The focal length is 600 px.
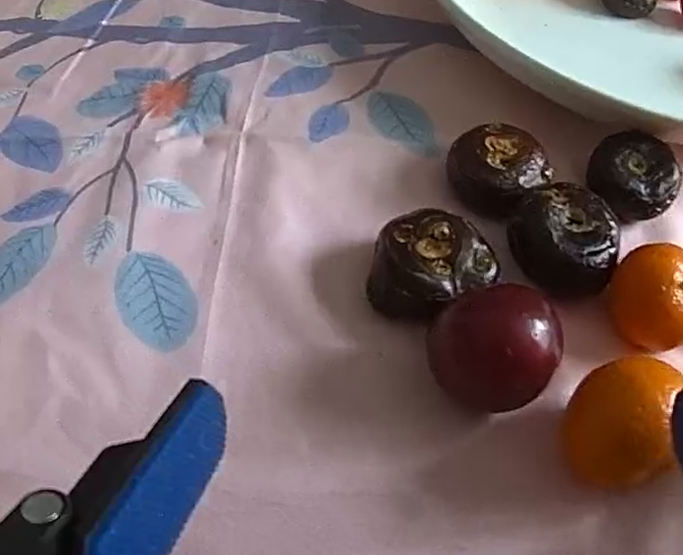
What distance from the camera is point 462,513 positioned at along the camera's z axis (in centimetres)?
16.3

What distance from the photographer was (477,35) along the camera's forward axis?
0.25m

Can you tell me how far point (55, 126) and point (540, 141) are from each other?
0.22 meters

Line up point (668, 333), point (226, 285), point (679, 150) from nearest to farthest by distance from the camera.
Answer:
point (668, 333), point (226, 285), point (679, 150)

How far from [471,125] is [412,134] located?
28 mm

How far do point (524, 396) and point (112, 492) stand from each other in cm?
11.8

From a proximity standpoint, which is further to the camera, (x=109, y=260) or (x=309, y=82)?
(x=309, y=82)

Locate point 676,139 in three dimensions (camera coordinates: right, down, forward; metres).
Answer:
(0.144, -0.058, 0.227)

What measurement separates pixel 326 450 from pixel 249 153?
0.12m

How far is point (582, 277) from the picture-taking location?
191 millimetres

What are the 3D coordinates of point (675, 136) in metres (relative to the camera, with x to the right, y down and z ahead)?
(0.140, -0.058, 0.222)

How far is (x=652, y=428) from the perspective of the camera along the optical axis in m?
0.14

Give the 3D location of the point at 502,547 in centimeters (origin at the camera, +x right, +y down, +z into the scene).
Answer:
(4.3, 7.8, 15.5)

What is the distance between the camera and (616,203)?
21.6cm

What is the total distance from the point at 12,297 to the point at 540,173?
0.21 m

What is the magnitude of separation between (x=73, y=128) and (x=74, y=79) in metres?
0.04

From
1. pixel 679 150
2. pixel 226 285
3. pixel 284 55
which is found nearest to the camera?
pixel 226 285

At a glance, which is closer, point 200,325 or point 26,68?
point 200,325

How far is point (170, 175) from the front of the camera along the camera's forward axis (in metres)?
0.23

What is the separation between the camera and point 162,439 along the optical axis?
100 mm

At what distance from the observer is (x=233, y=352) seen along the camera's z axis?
19.2cm

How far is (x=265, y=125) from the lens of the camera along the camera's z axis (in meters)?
0.25

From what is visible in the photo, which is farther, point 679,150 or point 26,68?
point 26,68
